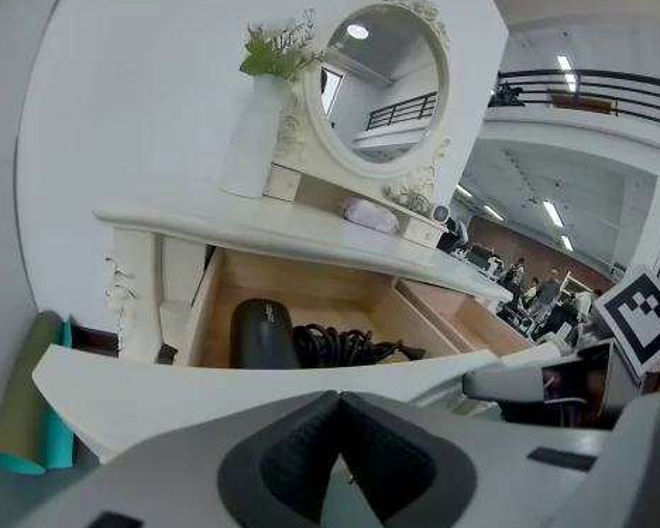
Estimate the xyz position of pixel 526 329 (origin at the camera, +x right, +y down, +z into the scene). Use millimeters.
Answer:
(2744, 862, 2217)

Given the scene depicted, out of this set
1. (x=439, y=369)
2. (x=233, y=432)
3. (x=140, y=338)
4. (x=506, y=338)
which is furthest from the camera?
(x=506, y=338)

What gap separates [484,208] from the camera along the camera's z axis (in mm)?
4656

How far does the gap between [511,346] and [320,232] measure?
53.7cm

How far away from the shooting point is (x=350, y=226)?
480 millimetres

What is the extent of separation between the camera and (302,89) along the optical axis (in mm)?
496

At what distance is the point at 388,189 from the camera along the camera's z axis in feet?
2.305

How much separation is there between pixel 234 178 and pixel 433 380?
0.429m

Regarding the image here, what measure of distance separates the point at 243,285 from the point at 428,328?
30.7cm

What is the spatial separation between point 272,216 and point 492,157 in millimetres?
4239

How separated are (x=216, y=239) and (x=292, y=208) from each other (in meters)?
0.247

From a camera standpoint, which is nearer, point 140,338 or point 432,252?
point 140,338

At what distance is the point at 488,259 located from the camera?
14.639ft

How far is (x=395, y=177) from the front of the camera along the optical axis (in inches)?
27.31

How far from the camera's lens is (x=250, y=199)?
0.385 metres

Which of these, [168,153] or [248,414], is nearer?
[248,414]

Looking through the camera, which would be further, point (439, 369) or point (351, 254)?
point (351, 254)

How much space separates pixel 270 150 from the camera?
0.393 metres

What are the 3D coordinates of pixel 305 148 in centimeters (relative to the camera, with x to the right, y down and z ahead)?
(-7.1, -33.0, 57.4)

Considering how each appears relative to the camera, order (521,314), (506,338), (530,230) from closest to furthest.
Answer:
(506,338) < (521,314) < (530,230)

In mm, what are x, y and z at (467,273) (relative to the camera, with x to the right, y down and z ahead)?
(395, 21, 545)

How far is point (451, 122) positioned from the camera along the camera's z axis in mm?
661

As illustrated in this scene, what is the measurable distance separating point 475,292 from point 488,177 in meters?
4.624
